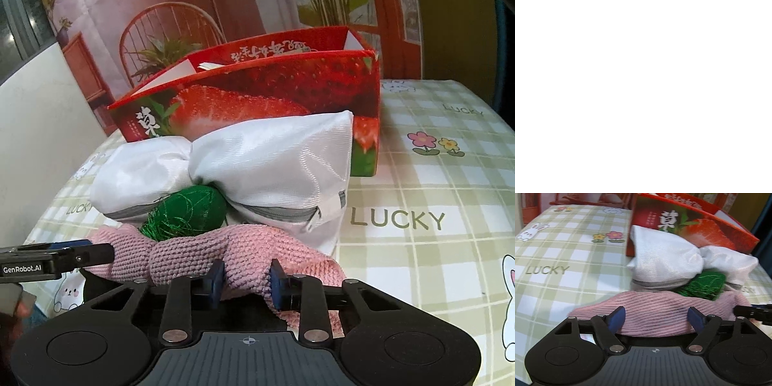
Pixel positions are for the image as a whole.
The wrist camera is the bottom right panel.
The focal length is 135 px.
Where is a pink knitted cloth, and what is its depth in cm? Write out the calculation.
Position in the image: (658, 310)
Opposite edges: (659, 291), (659, 337)
Apparent span = 337 - 291 = 46 px
True span ≈ 5.1 cm
Distance = focal length * true span / apparent span = 135 * 5.1 / 46 = 15.0 cm
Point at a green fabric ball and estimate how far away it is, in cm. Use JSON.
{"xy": [705, 286], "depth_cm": 18.9}
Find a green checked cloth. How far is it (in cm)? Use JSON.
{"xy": [559, 256], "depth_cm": 20.1}
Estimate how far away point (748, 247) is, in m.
0.26
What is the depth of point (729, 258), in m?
0.22
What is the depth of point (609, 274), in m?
0.21
